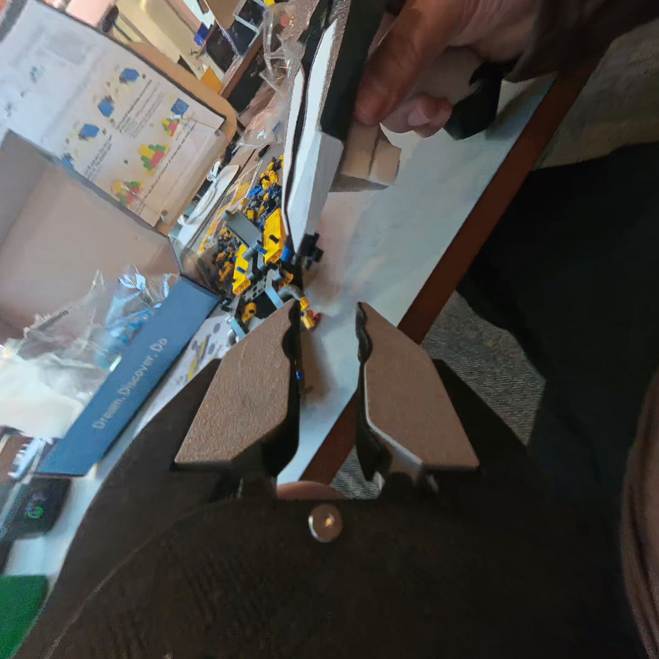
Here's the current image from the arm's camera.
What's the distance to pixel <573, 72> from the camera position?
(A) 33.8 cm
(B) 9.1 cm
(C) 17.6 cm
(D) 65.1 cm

(C) 17.6 cm

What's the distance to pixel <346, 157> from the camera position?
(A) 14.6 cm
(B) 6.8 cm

(A) 14.6 cm

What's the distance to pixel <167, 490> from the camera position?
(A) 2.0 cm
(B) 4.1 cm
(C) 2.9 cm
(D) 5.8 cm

(D) 5.8 cm

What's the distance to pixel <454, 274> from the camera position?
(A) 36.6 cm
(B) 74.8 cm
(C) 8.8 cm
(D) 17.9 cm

(D) 17.9 cm

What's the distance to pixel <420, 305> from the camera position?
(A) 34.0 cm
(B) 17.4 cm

(B) 17.4 cm

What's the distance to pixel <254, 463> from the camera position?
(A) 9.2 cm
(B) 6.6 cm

(B) 6.6 cm

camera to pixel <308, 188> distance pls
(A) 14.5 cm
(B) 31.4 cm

(A) 14.5 cm

